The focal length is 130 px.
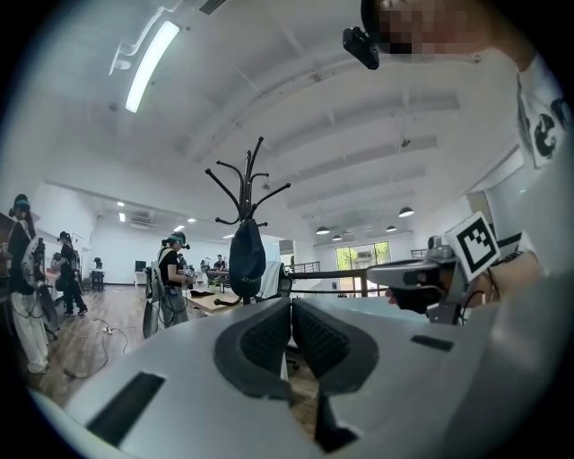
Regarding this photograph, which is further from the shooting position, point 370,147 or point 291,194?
point 291,194

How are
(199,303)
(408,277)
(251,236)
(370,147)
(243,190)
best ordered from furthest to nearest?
(370,147) > (199,303) > (243,190) > (251,236) > (408,277)

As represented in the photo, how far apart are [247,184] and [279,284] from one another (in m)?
1.21

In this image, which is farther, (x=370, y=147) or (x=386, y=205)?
(x=386, y=205)

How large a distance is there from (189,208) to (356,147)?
161.60 inches

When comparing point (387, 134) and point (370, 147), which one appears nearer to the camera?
point (387, 134)

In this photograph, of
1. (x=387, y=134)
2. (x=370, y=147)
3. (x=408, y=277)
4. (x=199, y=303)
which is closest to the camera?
(x=408, y=277)

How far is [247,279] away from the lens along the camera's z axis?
1.350ft

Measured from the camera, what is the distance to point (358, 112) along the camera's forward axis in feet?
6.12

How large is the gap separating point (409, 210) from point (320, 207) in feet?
10.51

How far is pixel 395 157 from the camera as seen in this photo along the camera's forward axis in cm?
281.2

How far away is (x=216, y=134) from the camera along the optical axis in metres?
2.05

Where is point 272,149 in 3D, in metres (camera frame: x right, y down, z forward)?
(-0.363, -1.813, 2.798)

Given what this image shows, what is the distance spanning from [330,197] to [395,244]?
4246 mm

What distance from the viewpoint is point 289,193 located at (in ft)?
15.27

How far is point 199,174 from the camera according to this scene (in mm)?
2788

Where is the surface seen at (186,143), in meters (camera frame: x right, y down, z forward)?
(-2.060, -1.723, 2.079)

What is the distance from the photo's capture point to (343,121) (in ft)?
6.94

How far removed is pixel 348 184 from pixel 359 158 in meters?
1.14

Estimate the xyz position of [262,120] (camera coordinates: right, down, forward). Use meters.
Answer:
(-0.467, -1.963, 2.038)

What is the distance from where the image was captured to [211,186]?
10.113 feet

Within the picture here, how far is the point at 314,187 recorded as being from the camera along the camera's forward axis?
172.01 inches

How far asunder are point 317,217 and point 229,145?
4520 mm
